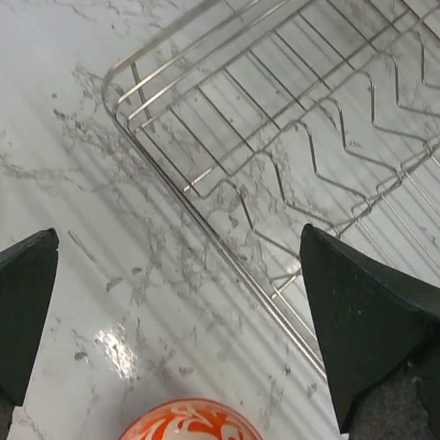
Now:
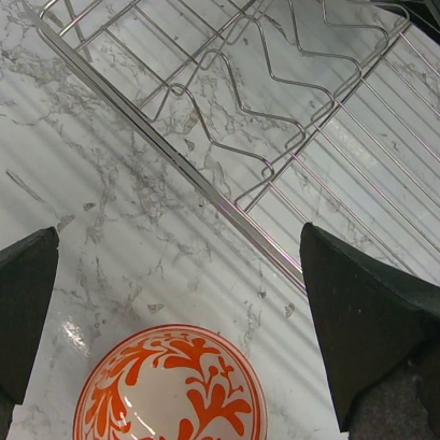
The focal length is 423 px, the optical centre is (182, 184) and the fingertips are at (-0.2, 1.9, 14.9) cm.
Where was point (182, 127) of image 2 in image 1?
[228, 205]
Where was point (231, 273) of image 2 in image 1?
[260, 347]
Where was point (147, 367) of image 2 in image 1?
[172, 428]
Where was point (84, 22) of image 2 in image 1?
[151, 101]
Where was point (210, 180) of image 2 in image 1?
[248, 256]
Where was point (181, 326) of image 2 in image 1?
[205, 401]
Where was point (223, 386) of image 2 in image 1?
out of view
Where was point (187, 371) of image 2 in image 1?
[208, 436]
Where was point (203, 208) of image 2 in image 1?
[240, 282]
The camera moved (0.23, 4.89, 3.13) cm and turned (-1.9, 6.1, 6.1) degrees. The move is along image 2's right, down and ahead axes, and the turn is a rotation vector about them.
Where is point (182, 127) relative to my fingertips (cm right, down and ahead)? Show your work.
In image 1: (228, 205)
Lens distortion: small
Corrected for the turn = (228, 205) rotated by (1.9, -6.1, -6.1) degrees = (184, 188)
Shift in y = 188 - 127 = 61 px
Pixels from centre = 188 - 184 = 4 px
Depth = (focal length * move down - pixels from centre * move ahead) / shift = (423 * 4.89 - 4 * 3.13) / 61 = (2068.47 - 12.52) / 61 = 2055.95 / 61 = 33.7 cm
Right of the camera = (x - centre x) * depth / focal length = (182 - 182) * 33.7 / 423 = 0.0 cm
Down from the camera = (y - centre y) * depth / focal length = (127 - 184) * 33.7 / 423 = -4.5 cm
From the fingertips = (right, down, depth) - fingertips = (0.0, -4.5, 33.7) - (-0.2, 1.9, 14.9) = (0.2, -6.4, 18.8) cm
Between the fingers? no
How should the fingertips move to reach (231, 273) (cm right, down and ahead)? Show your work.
In image 1: (260, 347)
Lens distortion: small
Corrected for the turn = (260, 347) rotated by (1.9, -6.1, -6.1) degrees = (229, 322)
Shift in y = 322 - 273 = 49 px
Pixels from centre = 322 - 184 = 138 px
Depth = (focal length * move down - pixels from centre * move ahead) / shift = (423 * 4.89 - 138 * 3.13) / 49 = (2068.47 - 431.94) / 49 = 1636.53 / 49 = 33.4 cm
Right of the camera = (x - centre x) * depth / focal length = (231 - 182) * 33.4 / 423 = 3.9 cm
Down from the camera = (y - centre y) * depth / focal length = (273 - 184) * 33.4 / 423 = 7.0 cm
From the fingertips = (right, down, depth) - fingertips = (3.9, 7.0, 33.4) - (-0.2, 1.9, 14.9) = (4.1, 5.1, 18.5) cm
Between the fingers? no
